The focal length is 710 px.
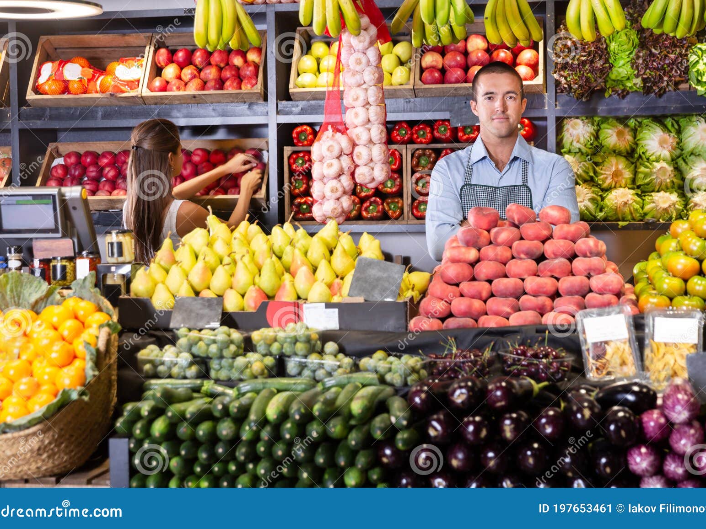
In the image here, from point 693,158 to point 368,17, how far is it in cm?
231

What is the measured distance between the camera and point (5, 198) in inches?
124

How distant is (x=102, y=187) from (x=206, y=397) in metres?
3.21

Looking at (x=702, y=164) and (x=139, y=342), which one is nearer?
(x=139, y=342)

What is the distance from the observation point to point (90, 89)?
4516 millimetres

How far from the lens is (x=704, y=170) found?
13.8 feet

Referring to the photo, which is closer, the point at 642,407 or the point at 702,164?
the point at 642,407

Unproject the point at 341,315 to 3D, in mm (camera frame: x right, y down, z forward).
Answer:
(-36, 154, 2166)

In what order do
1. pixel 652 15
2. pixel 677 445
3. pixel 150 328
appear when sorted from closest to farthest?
1. pixel 677 445
2. pixel 150 328
3. pixel 652 15

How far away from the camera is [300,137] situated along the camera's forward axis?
4.49 meters

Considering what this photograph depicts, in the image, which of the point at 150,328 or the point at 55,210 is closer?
the point at 150,328

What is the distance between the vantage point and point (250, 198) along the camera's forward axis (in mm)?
4380

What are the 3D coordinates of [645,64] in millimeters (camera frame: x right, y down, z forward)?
(1635, -1121, 3982)

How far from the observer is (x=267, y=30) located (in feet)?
14.2

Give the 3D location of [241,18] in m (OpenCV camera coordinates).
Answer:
(-0.48, -1.06, 3.07)

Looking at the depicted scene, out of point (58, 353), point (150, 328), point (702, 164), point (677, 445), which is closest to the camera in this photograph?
point (677, 445)

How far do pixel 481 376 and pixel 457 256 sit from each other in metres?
0.63

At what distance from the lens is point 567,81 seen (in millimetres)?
4081

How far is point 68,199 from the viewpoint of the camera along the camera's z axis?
3028 millimetres

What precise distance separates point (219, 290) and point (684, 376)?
56.3 inches

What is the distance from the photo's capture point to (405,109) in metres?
4.30

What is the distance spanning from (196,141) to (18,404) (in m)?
3.37

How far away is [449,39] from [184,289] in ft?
5.42
